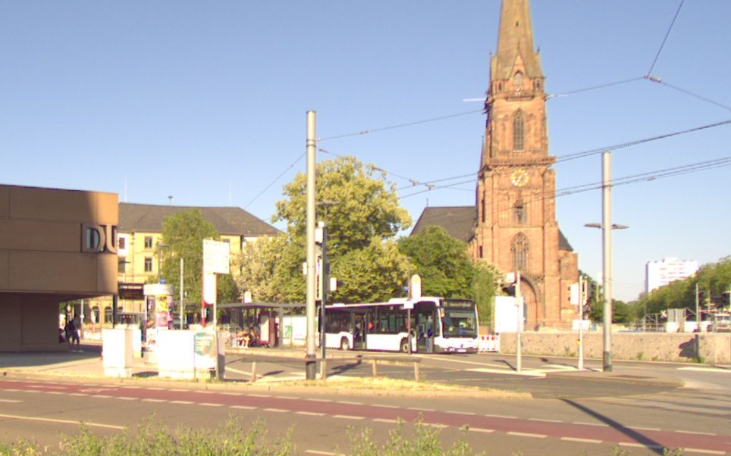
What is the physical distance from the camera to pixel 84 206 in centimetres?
3372

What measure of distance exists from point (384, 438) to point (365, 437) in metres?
0.26

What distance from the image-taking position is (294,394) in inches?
632

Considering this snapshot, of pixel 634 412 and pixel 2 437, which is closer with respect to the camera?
pixel 2 437

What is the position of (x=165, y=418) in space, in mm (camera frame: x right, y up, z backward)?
(-3187, -2969, -11635)

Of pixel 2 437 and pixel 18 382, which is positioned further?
pixel 18 382

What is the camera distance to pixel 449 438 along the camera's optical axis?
10553 mm

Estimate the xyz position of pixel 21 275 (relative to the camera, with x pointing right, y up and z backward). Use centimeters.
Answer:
(-1530, -192, -3172)

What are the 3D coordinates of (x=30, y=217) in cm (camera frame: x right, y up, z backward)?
(-1501, 61, -3227)

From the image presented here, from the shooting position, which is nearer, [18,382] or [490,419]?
[490,419]

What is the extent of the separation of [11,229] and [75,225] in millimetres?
2882

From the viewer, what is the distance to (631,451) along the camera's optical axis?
10055 millimetres

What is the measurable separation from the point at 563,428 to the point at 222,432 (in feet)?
16.9

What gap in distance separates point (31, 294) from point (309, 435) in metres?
25.7

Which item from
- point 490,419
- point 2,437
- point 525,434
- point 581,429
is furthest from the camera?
point 490,419

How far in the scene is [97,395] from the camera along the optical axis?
15.3m

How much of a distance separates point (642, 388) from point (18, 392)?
16302 millimetres

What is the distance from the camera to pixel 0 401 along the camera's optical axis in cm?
1380

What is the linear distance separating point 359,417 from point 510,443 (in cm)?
302

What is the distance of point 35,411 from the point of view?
12.3 metres

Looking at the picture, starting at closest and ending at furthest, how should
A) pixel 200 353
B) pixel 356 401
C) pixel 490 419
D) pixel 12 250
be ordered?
pixel 490 419 → pixel 356 401 → pixel 200 353 → pixel 12 250

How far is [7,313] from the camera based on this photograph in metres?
34.4

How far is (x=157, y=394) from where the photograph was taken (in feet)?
51.2
